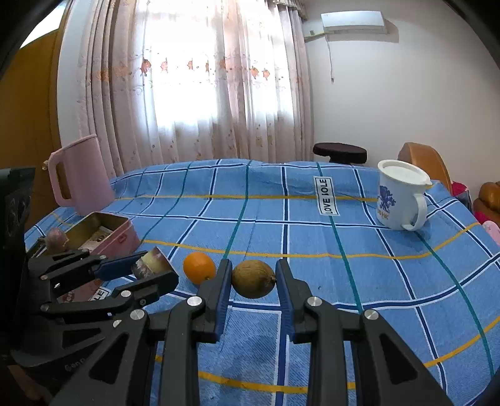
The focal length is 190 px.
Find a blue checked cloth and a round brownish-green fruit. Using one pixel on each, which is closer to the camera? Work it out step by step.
Blue checked cloth: at (370, 268), depth ≈ 19.4 cm
Round brownish-green fruit: at (254, 279), depth ≈ 11.1 cm
Depths: 11.1 < 19.4
Answer: round brownish-green fruit
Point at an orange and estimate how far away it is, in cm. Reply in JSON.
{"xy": [198, 265], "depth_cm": 19.5}
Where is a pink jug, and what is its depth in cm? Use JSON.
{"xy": [91, 190], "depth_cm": 38.6}
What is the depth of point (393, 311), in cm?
13.6
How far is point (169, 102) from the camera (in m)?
1.02
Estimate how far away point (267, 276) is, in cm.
11.4
